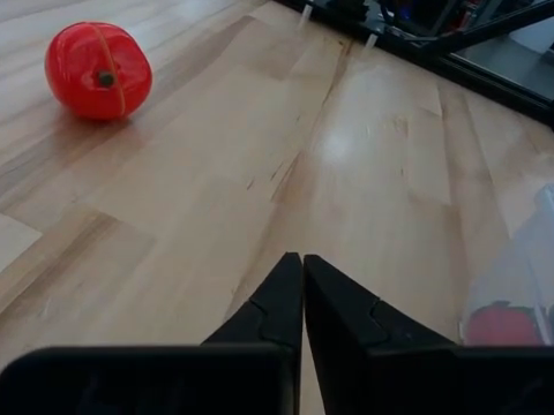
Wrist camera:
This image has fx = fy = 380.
Operator: depth check: point column 139, row 254 beyond point column 464, row 265?
Robot: no
Operator: What's the distance to point column 529, row 238 from the camera position? Answer in cm.
Robot: 18.0 cm
Operator: Of the two, point column 240, row 117 and point column 493, row 136, which one is farther back?
Robot: point column 493, row 136
Operator: Determine whether point column 354, row 190 or point column 492, row 193 is closer to the camera.
Robot: point column 354, row 190
Operator: Could you work out the distance between point column 240, row 117 and point column 464, row 265? Answer in cm.
Robot: 20.1 cm
Operator: how far is point column 354, row 190 from point column 492, row 193 in real life
Answer in cm.
Robot: 16.3 cm
